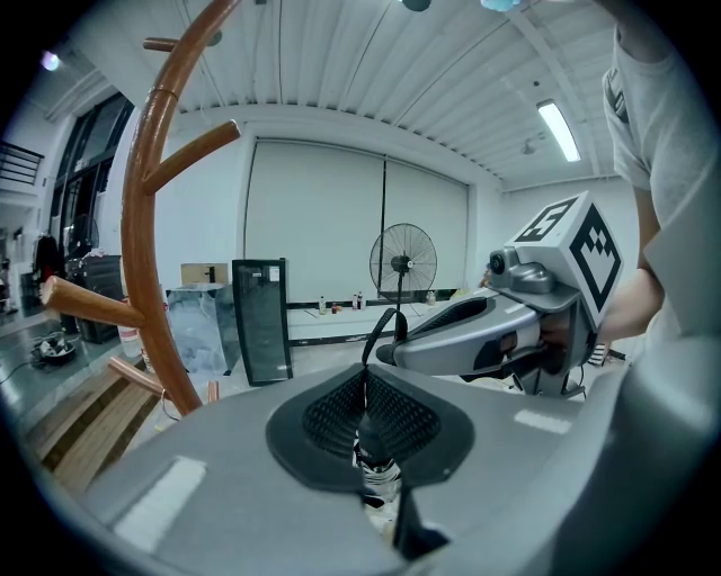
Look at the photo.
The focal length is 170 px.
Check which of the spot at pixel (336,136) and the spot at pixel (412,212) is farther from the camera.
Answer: The spot at pixel (412,212)
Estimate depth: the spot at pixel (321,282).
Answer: About 2.02 meters
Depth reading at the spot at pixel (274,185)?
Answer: About 1.65 meters
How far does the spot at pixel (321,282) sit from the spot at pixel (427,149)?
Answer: About 2.37 meters
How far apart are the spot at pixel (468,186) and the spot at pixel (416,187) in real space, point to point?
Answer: About 1.22 meters
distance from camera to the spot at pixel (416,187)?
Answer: About 2.22 meters
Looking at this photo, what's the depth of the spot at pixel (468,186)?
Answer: About 2.53 meters
